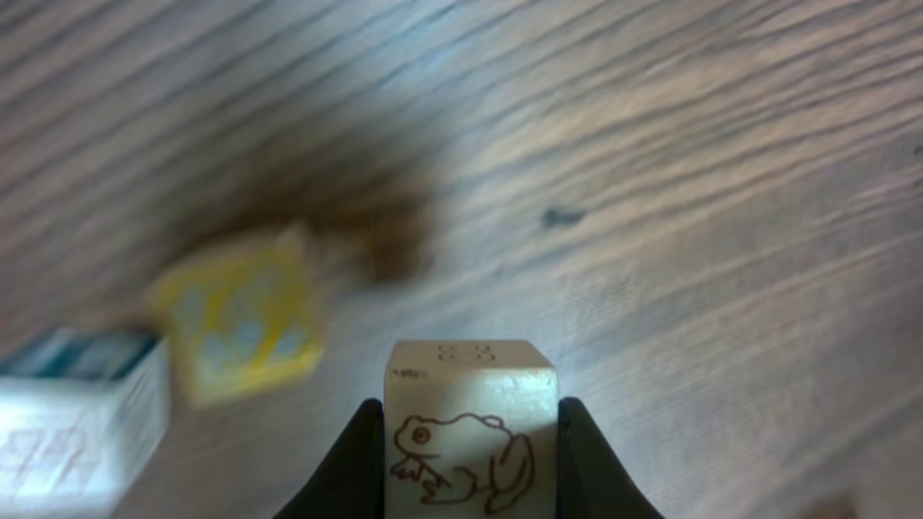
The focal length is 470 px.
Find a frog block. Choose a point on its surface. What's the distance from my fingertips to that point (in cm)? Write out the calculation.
Where the fingertips would meet: pixel (458, 426), depth ≈ 9.5 cm
Frog block: pixel (469, 388), depth ≈ 7.9 cm
Ahead = object depth - fingertip depth = 7.9 - 9.5 = -1.6 cm
Right of the fingertips ≈ 0.2 cm
Down from the fingertips ≈ -1.2 cm
Distance = √(ahead² + right² + down²) = √((-1.6)² + 0.2² + (-1.2)²) = 2.0 cm
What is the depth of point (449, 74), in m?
0.127
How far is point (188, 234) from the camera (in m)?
0.124
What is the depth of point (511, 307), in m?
0.148
